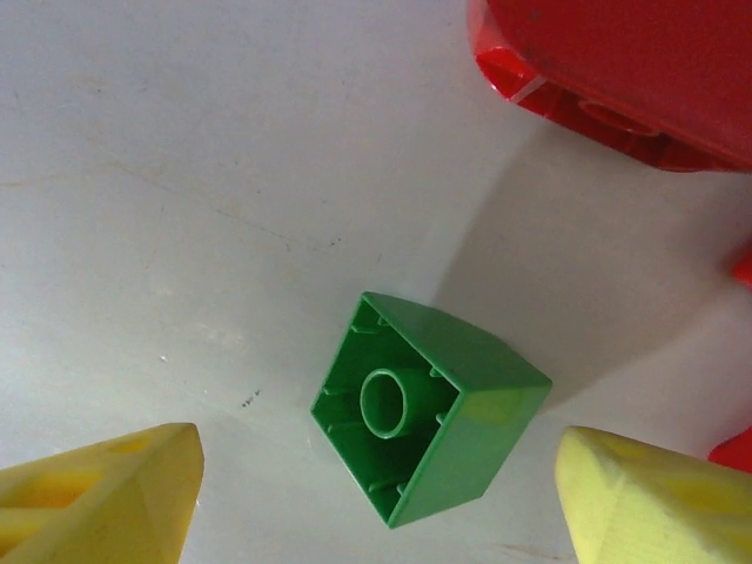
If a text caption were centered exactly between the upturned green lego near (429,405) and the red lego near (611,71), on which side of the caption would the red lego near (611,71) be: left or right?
right

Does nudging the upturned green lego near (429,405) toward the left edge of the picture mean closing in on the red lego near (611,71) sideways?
no

